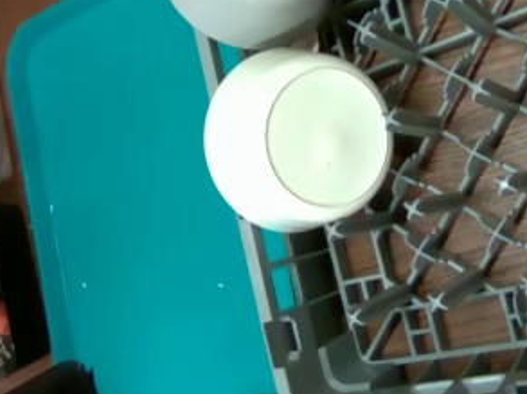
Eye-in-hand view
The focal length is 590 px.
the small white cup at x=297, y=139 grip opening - 0.110 m
